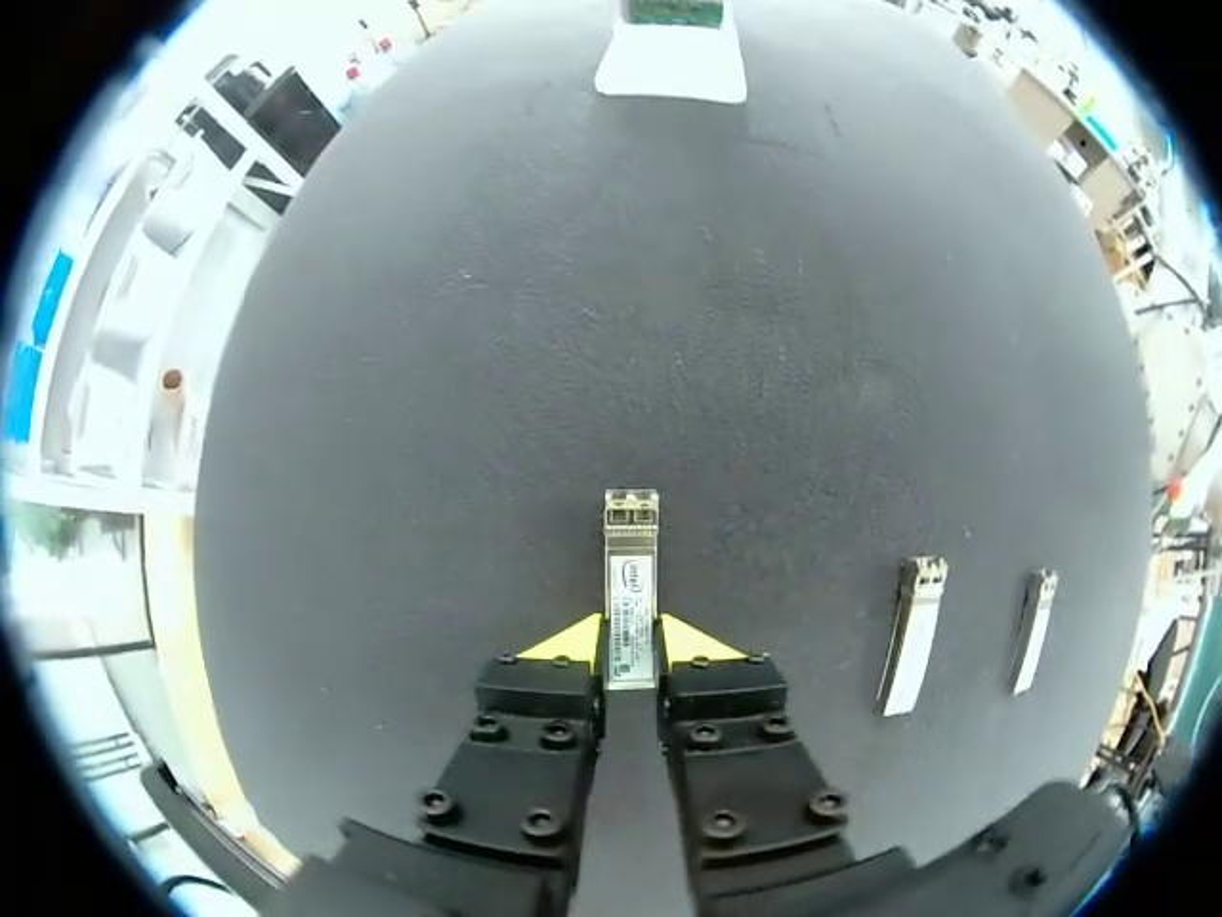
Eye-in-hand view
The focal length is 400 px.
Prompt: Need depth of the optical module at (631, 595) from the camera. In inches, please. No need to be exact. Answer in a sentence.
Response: Seen from the camera, the optical module at (631, 595) lies at a depth of 4 inches.

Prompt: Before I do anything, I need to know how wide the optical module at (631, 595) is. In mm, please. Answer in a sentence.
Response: From the image, the width of the optical module at (631, 595) is estimated at 14 millimeters.

